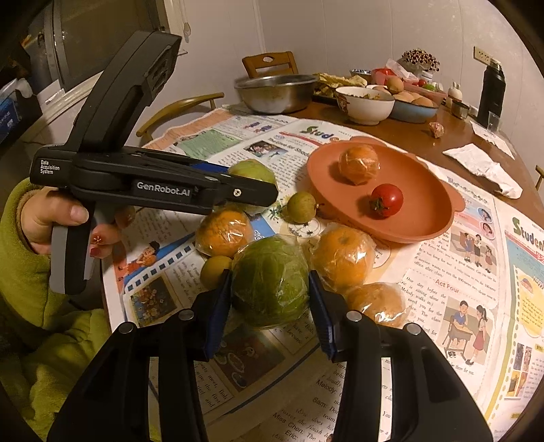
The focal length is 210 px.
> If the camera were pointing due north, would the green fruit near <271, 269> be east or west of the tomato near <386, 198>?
west
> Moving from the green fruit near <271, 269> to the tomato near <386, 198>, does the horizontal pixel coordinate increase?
yes
